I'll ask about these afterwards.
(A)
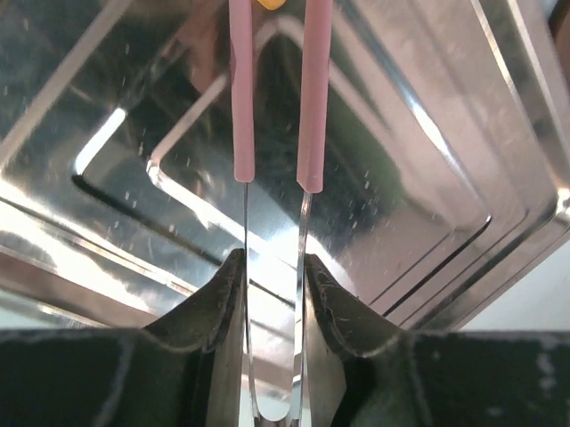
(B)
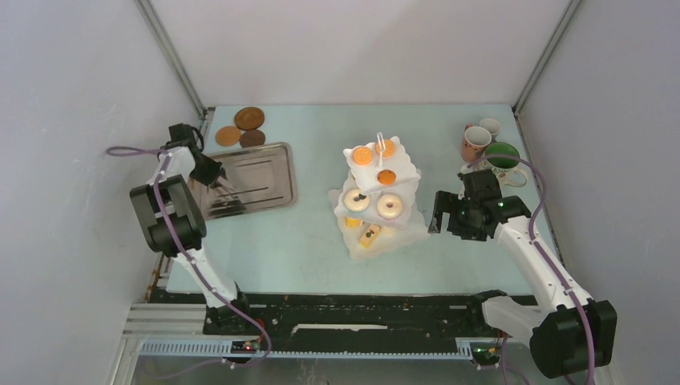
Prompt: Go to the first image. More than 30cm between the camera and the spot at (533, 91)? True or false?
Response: false

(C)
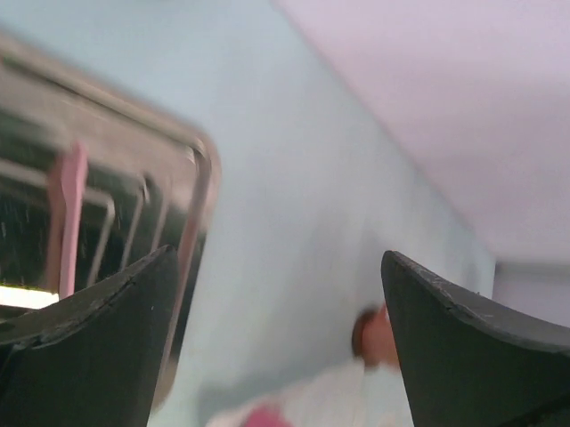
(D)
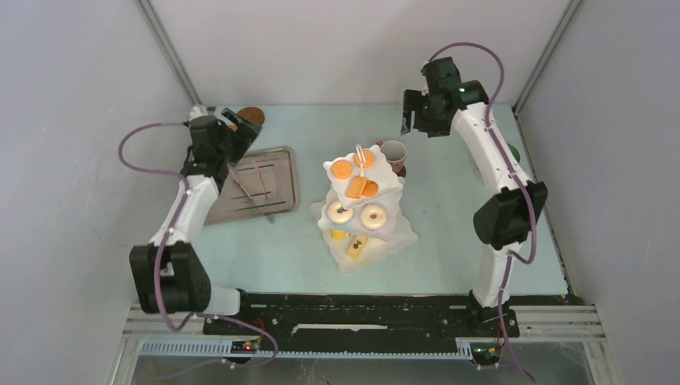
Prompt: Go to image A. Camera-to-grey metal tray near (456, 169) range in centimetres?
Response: 22.6cm

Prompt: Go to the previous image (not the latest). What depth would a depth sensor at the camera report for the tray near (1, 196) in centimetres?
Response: 26.5cm

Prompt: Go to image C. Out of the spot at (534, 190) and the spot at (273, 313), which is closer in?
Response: the spot at (273, 313)

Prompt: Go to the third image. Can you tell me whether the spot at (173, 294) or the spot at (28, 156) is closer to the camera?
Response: the spot at (173, 294)

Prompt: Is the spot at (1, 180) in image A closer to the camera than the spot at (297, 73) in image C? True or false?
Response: true

